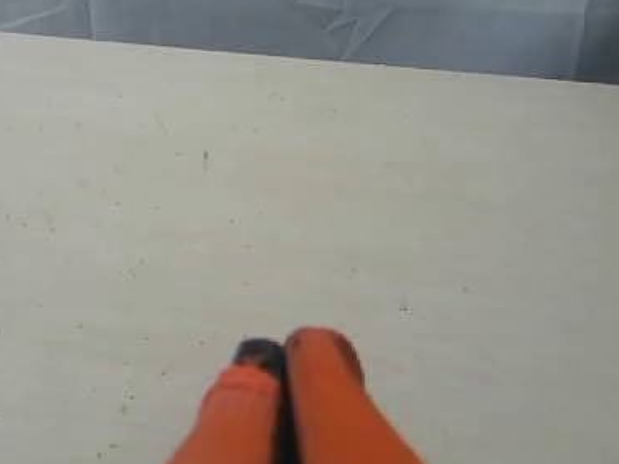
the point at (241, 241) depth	45.3 cm.
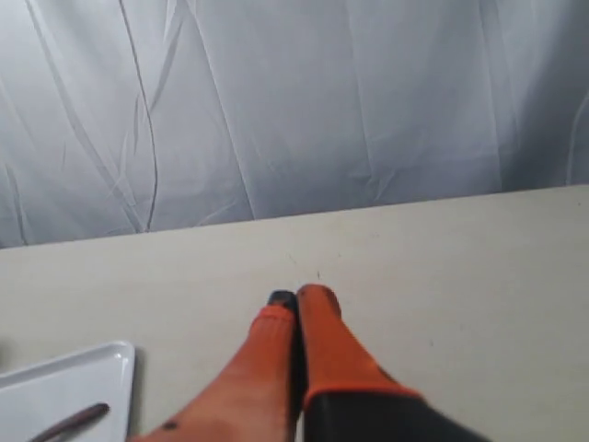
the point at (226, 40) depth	76.5 cm.
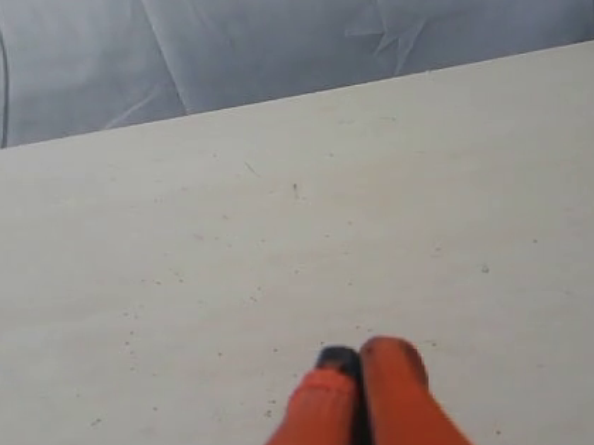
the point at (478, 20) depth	71.8 cm.
